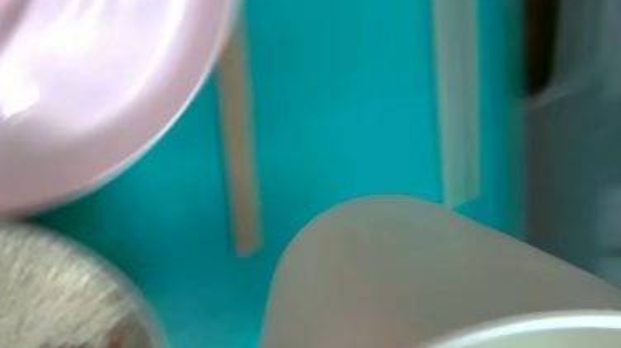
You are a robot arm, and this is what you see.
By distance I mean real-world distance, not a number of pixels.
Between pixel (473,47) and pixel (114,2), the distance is 15.4 cm.
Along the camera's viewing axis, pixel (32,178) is 17.1 cm out.
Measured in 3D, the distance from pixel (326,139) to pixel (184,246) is 7.4 cm.
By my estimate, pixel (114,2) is 17.8 cm from the camera.
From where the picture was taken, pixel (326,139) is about 22.8 cm away.
